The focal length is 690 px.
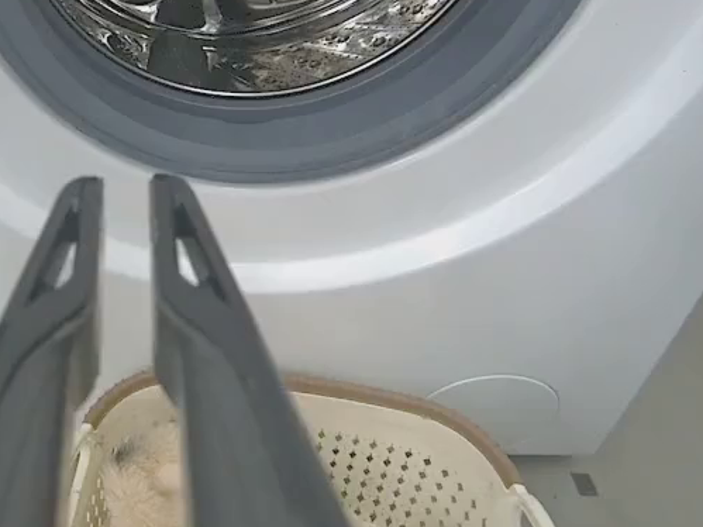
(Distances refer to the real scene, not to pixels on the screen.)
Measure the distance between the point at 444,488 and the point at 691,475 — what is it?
27.4 cm

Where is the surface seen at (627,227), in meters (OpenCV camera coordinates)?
(0.163, -0.024, 0.480)

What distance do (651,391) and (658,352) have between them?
217mm

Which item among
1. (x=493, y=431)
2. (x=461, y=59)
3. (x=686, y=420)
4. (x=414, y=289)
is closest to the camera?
(x=461, y=59)

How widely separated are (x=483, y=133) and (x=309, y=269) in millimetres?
143

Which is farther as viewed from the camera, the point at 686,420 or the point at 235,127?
the point at 686,420

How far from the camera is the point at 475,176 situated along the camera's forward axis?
1.507ft

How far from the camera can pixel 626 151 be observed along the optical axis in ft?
1.44

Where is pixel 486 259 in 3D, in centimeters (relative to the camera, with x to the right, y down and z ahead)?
(8.2, -0.3, 48.4)

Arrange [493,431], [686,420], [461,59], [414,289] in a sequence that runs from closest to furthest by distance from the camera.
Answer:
[461,59]
[414,289]
[493,431]
[686,420]

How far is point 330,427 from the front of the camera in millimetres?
560

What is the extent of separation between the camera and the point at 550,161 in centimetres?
45.5

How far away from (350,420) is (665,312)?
227 mm

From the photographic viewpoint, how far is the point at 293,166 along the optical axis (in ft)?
1.42

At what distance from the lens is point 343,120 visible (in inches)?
17.28

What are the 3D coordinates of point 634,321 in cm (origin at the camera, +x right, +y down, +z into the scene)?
(18.7, 3.7, 55.0)

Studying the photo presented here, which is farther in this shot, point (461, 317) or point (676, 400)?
point (676, 400)

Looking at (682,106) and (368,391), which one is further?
(368,391)

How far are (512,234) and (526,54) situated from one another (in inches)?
4.65

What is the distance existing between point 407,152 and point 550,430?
30.8 cm

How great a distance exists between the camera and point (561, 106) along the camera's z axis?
431mm

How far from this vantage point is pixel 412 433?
550 mm

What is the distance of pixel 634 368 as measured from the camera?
0.59m
